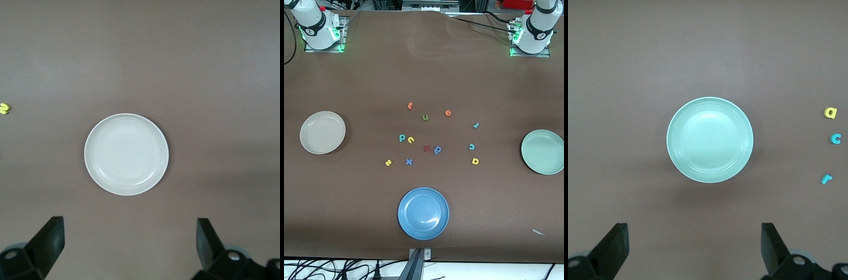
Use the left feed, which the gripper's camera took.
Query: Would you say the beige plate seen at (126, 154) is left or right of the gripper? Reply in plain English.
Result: Relative to the gripper, the beige plate seen at (126, 154) is on the left.
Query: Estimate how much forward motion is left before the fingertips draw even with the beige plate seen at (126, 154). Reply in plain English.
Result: Projected onto the approach axis, the distance from the fingertips to the beige plate seen at (126, 154) comes to 38.6cm.
